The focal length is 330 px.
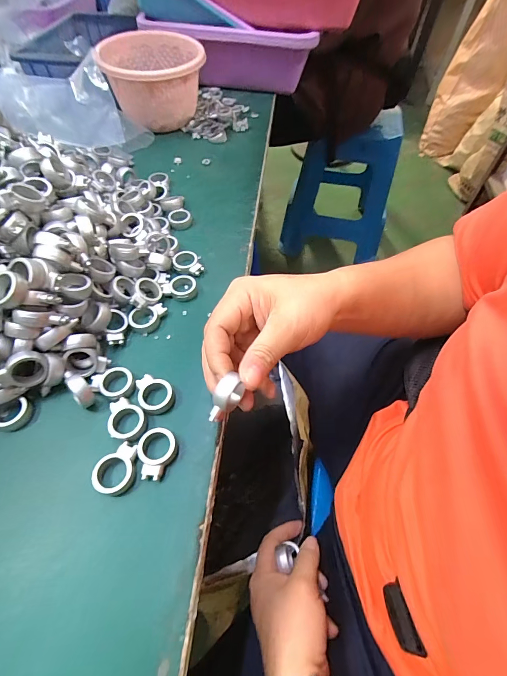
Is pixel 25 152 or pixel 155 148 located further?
pixel 155 148

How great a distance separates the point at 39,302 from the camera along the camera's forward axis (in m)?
0.244

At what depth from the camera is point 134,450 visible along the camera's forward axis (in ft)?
0.761

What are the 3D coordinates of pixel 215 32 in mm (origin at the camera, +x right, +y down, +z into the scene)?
(-59, -479, 517)

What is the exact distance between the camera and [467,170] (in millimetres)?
1389

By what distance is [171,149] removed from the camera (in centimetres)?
48.3

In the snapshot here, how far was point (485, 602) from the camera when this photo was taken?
141mm

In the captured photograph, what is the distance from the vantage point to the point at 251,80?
578 mm

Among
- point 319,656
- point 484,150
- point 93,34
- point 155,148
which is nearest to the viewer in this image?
point 319,656

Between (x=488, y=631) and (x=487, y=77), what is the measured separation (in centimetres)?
189.7

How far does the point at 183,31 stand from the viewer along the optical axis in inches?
20.26

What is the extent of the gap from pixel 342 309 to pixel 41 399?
0.247 meters

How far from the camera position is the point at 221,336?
220mm

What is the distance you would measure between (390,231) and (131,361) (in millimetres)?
1482

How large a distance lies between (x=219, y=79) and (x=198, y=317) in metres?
0.518

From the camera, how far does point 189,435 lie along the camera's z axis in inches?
9.71

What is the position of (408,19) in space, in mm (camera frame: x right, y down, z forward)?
(344, -705, 730)

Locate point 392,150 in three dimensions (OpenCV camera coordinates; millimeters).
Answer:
(427, -577, 1012)

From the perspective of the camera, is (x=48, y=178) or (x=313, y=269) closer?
(x=48, y=178)

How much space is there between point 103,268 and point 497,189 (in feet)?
5.093

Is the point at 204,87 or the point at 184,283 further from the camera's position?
the point at 204,87

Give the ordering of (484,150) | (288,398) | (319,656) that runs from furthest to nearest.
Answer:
1. (484,150)
2. (288,398)
3. (319,656)

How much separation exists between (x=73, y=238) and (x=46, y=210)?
0.144 feet
